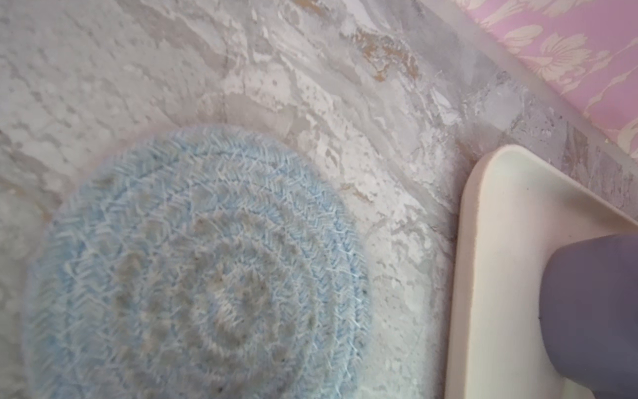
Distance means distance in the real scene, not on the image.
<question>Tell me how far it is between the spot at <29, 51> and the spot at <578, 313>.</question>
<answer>0.245 metres</answer>
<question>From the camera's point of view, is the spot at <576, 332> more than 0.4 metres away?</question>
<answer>No</answer>
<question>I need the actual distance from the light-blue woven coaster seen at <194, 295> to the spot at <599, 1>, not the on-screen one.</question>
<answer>0.257 metres</answer>
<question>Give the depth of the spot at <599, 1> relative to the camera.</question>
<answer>0.209 metres</answer>
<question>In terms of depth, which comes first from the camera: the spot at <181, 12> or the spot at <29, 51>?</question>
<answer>The spot at <29, 51></answer>
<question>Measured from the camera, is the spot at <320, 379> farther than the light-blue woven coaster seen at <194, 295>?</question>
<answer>Yes</answer>
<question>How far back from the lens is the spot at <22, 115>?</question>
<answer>0.079 metres</answer>
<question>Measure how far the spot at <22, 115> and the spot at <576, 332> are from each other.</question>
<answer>0.244 metres</answer>
